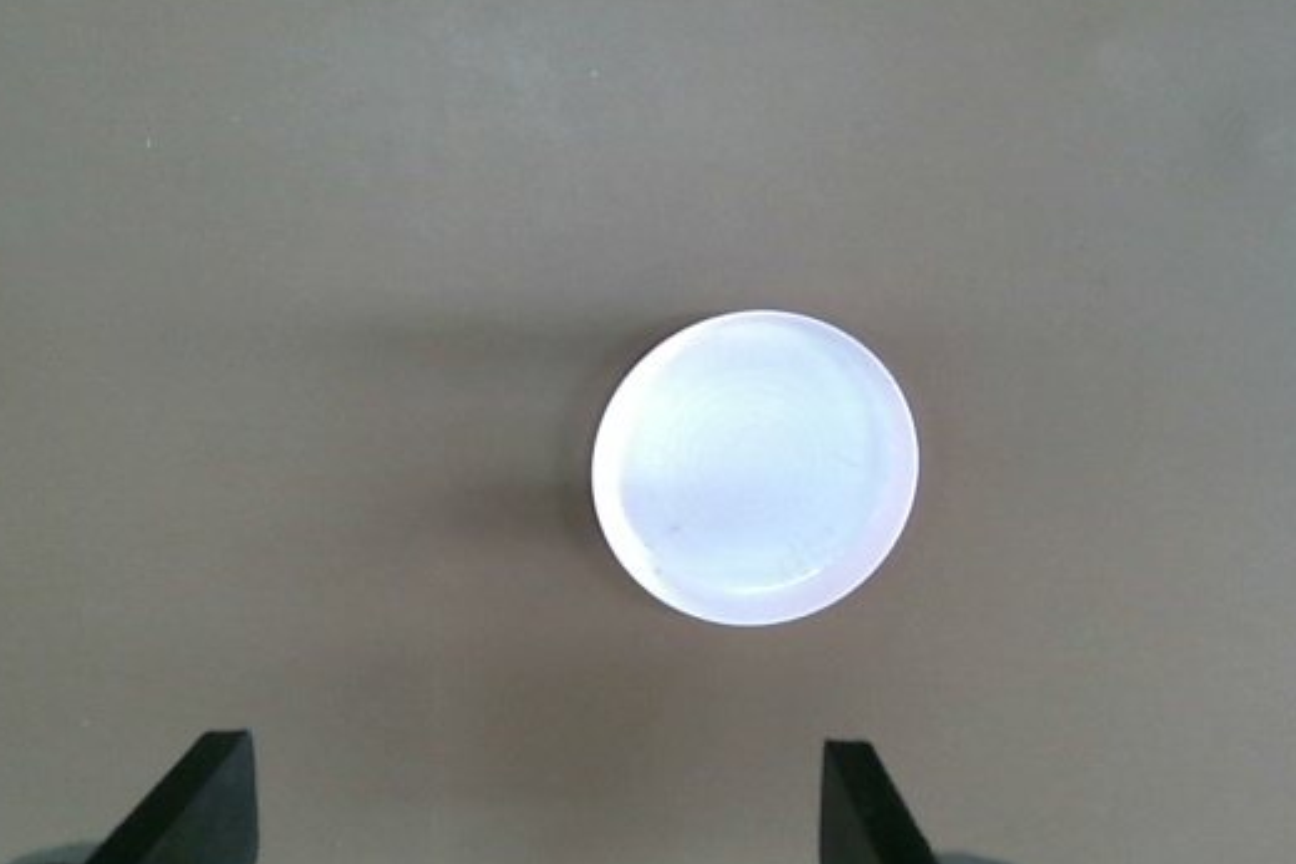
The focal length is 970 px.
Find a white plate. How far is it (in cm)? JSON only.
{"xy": [757, 455], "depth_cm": 56.0}
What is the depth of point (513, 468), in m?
0.563
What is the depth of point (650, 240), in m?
0.537
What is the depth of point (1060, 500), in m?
0.578
